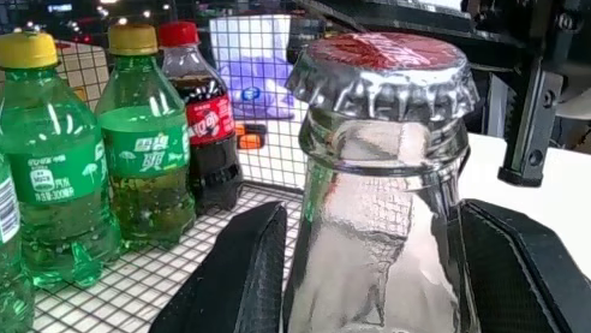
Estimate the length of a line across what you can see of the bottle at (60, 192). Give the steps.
True span ≈ 16.0 cm
Endpoints: (19, 32), (84, 286)
Apparent span = sqrt((84 - 19)^2 + (286 - 32)^2) = 262 px
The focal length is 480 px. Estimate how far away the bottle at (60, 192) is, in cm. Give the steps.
Distance from the camera = focal length * true span / apparent span = 480 * 16.0 / 262 = 29.3 cm
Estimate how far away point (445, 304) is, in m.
0.093
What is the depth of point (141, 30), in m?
0.304
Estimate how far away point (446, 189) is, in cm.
9.2
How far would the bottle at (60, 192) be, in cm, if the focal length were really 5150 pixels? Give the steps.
Distance from the camera = focal length * true span / apparent span = 5150 * 16.0 / 262 = 314.5 cm
